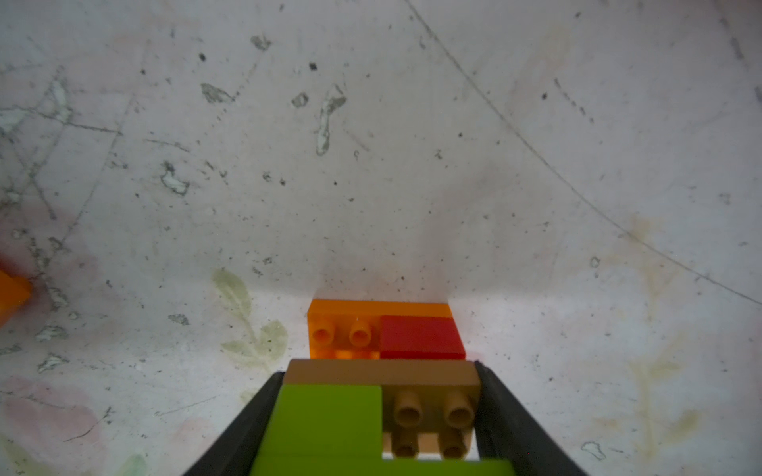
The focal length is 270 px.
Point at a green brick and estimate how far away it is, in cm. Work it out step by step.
Pixel: (324, 419)
Edges: (269, 419), (381, 422)
Apparent size = √((381 − 269)² + (422 − 419)²) = 112 px
Real size ≈ 3.1 cm
Depth = focal length × real size ÷ apparent size = 270 × 3.1 ÷ 112 = 7.5 cm
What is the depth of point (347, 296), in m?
0.124
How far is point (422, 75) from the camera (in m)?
0.094
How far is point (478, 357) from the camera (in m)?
0.133
